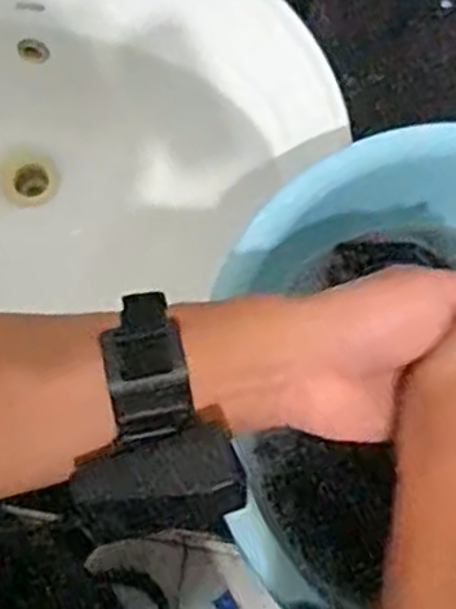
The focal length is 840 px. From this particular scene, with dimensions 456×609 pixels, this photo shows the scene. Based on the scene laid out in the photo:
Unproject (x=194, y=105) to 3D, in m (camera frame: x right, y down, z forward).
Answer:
(-0.028, -0.169, 0.701)

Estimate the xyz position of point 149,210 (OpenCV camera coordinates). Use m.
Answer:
(-0.072, -0.087, 0.762)

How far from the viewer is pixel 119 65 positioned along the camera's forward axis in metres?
0.70

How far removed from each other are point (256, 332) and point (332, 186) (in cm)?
18.7

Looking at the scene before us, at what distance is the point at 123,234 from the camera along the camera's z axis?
0.78 m

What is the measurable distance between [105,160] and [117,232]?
6.8cm

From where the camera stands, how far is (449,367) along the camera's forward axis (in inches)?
14.14

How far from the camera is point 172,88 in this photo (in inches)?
27.54

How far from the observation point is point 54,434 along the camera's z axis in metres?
0.36

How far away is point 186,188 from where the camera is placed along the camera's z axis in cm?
74.2

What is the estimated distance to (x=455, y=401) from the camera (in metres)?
0.35

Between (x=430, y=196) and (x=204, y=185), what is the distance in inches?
8.66

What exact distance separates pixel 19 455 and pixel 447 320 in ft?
0.64

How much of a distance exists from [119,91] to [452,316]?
1.433 ft

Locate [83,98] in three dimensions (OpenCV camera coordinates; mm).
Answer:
(-129, -183, 729)

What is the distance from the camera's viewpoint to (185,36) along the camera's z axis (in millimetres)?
676

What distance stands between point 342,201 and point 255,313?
200mm

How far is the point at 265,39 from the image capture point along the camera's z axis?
0.67 metres
